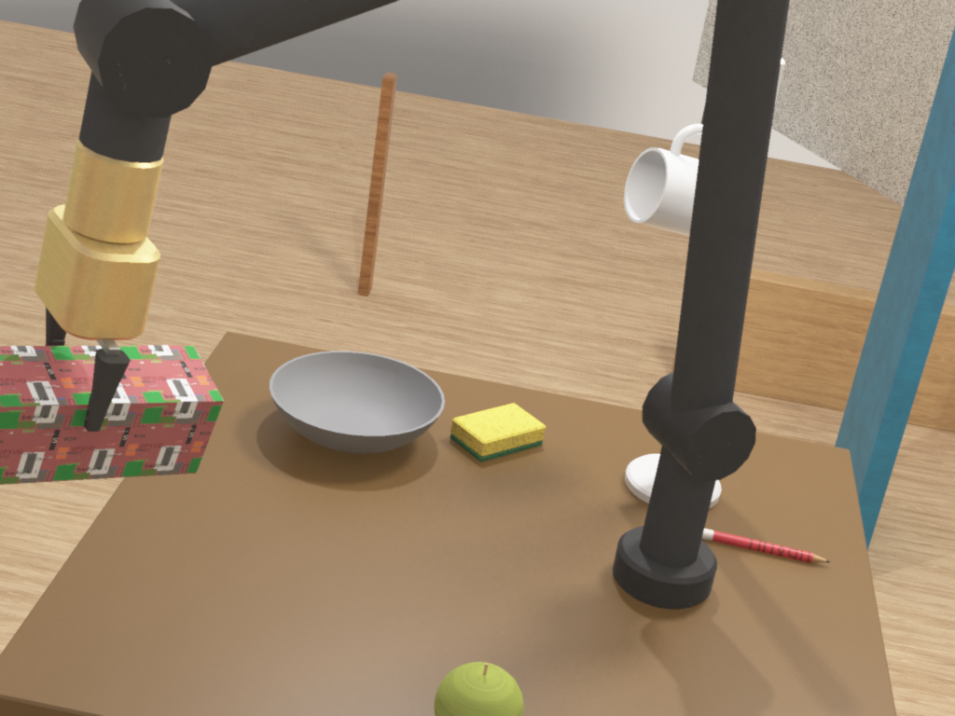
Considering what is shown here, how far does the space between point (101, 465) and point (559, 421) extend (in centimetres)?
69.0

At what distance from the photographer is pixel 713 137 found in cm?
118.0

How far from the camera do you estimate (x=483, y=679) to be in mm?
1140

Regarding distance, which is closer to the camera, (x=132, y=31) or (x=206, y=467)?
(x=132, y=31)

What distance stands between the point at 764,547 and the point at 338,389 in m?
0.484

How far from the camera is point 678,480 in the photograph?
1.328 meters

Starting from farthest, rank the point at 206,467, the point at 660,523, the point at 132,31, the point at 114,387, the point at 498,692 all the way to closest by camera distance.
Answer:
1. the point at 206,467
2. the point at 660,523
3. the point at 498,692
4. the point at 114,387
5. the point at 132,31

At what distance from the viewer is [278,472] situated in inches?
58.40

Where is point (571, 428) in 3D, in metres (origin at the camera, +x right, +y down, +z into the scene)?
(0.103, 0.078, 1.650)

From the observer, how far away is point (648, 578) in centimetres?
135.4

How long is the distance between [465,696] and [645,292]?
3383 mm

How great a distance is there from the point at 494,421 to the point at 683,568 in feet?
0.995

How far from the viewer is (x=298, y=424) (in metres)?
1.491

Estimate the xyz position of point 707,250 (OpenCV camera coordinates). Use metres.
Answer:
(0.188, -0.088, 1.222)

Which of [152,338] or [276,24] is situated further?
[152,338]

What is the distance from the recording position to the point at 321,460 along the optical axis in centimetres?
151.5

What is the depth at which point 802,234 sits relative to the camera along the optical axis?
5084mm
